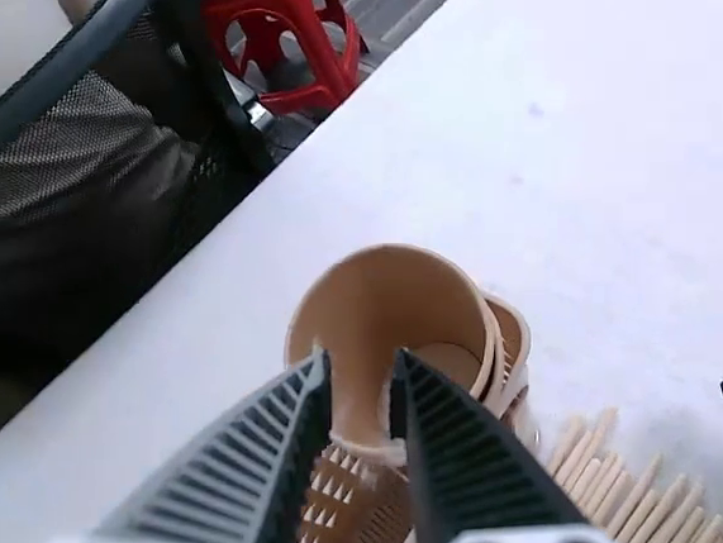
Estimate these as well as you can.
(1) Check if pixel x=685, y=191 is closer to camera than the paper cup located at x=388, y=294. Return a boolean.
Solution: false
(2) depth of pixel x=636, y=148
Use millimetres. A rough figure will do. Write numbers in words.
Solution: four hundred millimetres
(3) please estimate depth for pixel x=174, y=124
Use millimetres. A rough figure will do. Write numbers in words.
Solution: six hundred seventy-two millimetres
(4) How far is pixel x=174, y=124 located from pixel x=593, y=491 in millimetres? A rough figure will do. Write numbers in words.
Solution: five hundred seventy-eight millimetres
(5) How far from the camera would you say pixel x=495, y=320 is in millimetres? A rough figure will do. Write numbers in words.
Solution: two hundred seven millimetres
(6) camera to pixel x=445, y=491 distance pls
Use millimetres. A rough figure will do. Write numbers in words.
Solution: ninety-two millimetres
